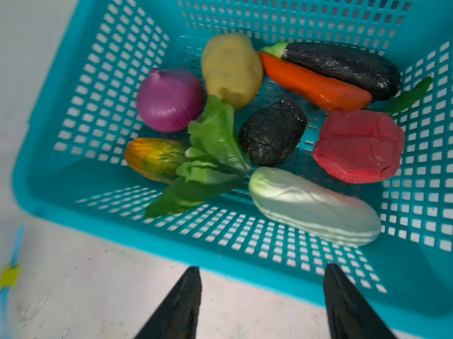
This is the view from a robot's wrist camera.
1. Which of the purple onion seen at [171, 98] and the food seen at [359, 144] is at the front, depth-wise?
1) the purple onion
2) the food
2
2. Please give distance of the food seen at [359, 144] from the purple onion seen at [171, 98].
1) 0.19 m
2) 0.08 m
3) 0.12 m
4) 0.29 m
1
3. Tell me the distance from the camera to the eggplant seen at [344, 62].
1) 0.12 m
2) 0.25 m
3) 0.06 m
4) 0.50 m
2
4. how big is the eggplant seen at [344, 62] lengthwise
1) 0.12 m
2) 0.07 m
3) 0.21 m
1
